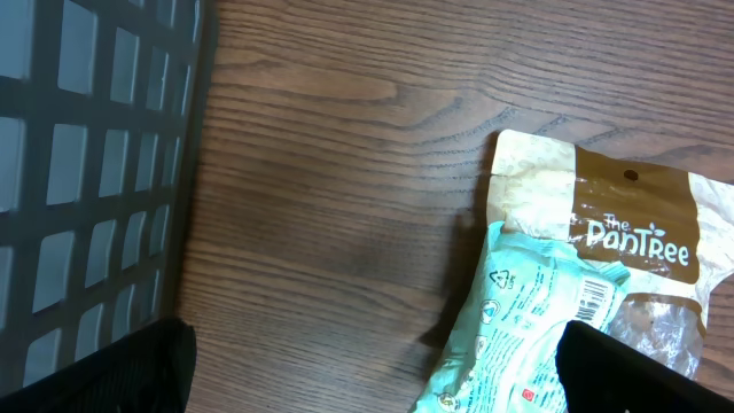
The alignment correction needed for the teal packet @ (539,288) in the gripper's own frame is 83 mm to the right and 42 mm down.
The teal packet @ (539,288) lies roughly 118 mm from the fingertips.
